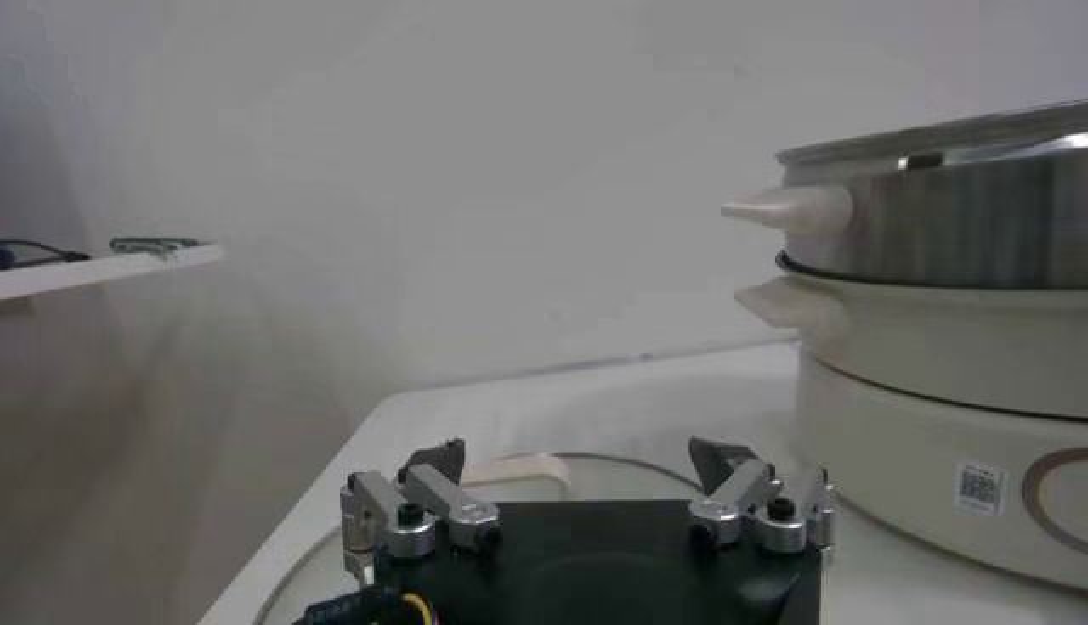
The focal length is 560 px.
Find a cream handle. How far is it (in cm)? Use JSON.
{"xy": [810, 211], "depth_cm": 29.4}
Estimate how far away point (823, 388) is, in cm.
33.8
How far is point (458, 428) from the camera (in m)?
0.549
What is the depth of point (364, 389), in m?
0.701
